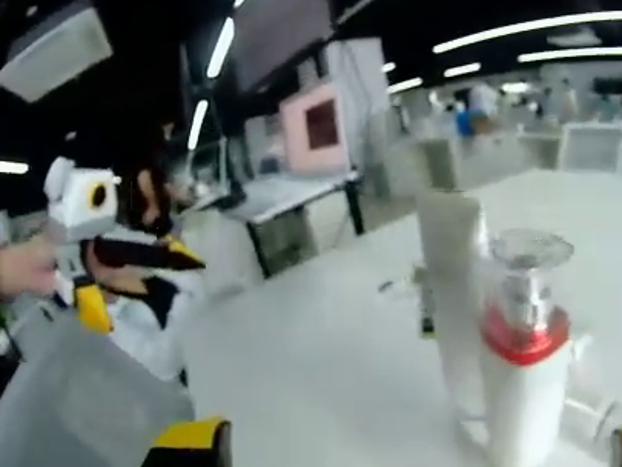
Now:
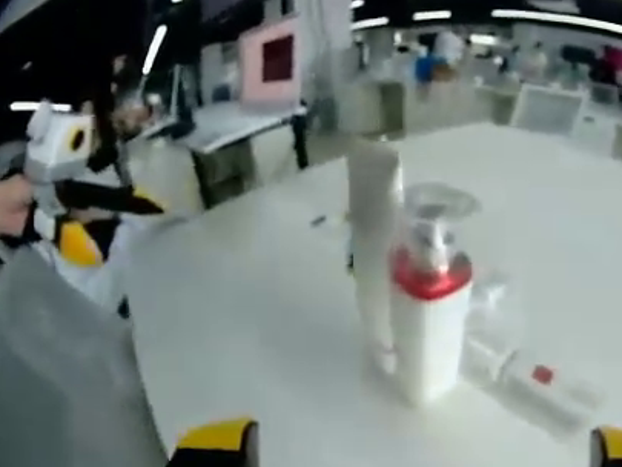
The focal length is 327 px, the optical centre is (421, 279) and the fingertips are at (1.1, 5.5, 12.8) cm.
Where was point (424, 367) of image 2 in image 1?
[521, 435]
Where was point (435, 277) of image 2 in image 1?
[532, 337]
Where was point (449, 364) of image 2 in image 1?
[548, 429]
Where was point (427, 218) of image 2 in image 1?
[519, 271]
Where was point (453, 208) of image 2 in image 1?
[548, 256]
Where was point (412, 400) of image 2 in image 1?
out of view
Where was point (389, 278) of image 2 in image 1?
[479, 341]
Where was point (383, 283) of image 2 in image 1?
[471, 347]
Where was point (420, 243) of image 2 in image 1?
[512, 300]
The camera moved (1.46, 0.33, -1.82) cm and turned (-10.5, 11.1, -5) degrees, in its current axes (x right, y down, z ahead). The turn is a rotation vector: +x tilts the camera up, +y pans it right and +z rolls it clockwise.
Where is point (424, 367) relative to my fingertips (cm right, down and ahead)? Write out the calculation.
Match in image 1: (521, 435)
Lens distortion: too large to triangulate
Estimated depth ≈ 20.4 cm
Right of the camera ≈ 0.2 cm
Down from the camera ≈ 5.7 cm
Offset = (right, down, depth) - fingertips = (0.2, 5.7, 20.4) - (1.1, 5.5, 12.8) = (-0.9, 0.2, 7.6) cm
Would closing now pinch that exact spot? no
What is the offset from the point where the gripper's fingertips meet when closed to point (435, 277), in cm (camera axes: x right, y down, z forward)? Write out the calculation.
Match in image 1: (532, 337)
Lens distortion: too large to triangulate
Estimated depth ≈ 16.8 cm
Right of the camera = (x - centre x) × depth / focal length = (435 - 421) × 16.8 / 327 = 0.7 cm
Down from the camera = (y - centre y) × depth / focal length = (277 - 279) × 16.8 / 327 = -0.1 cm
Offset = (right, down, depth) - fingertips = (0.7, -0.1, 16.8) - (1.1, 5.5, 12.8) = (-0.4, -5.6, 4.0) cm
Would closing now pinch that exact spot? no
